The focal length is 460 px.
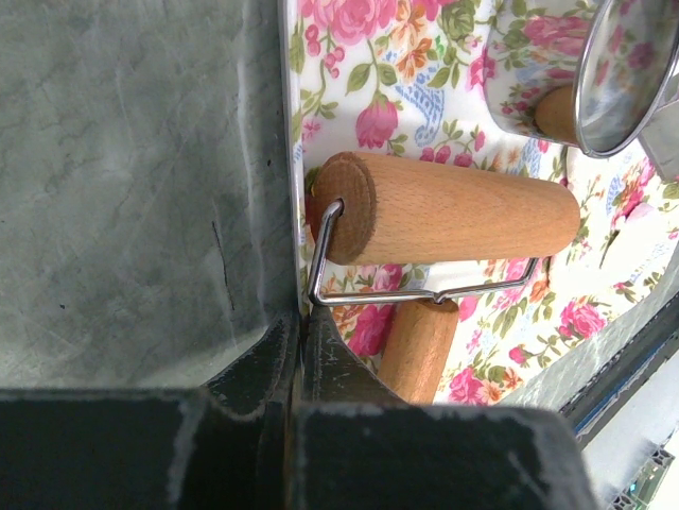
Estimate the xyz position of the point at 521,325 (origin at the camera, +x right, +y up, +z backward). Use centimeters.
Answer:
(9.9, -3.8, -25.0)

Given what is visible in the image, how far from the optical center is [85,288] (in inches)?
4.32

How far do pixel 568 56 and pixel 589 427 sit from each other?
41.3 centimetres

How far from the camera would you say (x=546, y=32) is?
5.26 inches

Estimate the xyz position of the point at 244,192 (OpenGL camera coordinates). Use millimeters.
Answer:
(-26, 17, -125)

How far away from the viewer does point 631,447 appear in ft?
2.145

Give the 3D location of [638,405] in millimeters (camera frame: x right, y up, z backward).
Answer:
(359, -180, -552)

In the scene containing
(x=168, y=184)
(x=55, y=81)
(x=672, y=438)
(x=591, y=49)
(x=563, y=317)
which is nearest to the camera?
(x=55, y=81)

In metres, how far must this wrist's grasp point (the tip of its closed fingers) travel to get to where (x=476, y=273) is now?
0.084

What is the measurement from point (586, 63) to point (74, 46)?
0.130 metres

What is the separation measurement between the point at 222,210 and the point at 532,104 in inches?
4.03

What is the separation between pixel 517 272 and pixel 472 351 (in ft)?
0.147

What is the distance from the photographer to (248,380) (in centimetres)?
8.2

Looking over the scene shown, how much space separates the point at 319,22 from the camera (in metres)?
0.115

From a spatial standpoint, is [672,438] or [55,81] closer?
[55,81]

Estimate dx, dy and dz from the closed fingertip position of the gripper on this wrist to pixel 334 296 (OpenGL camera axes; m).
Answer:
(0.008, 0.005, -0.001)

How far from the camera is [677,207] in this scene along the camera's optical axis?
0.290 m

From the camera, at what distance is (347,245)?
121mm

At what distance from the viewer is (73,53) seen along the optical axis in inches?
3.54

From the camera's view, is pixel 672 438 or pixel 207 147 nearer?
pixel 207 147

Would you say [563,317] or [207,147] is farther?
[563,317]

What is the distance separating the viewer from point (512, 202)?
0.143m

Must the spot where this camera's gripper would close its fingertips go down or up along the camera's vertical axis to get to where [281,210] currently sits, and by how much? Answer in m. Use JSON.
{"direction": "up", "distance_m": 0.031}

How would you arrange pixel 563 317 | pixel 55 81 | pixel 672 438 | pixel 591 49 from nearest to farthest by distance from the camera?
1. pixel 55 81
2. pixel 591 49
3. pixel 563 317
4. pixel 672 438

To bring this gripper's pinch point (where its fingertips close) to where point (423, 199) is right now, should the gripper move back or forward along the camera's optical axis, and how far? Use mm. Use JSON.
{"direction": "back", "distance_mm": 28}

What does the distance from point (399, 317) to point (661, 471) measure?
36.77 inches
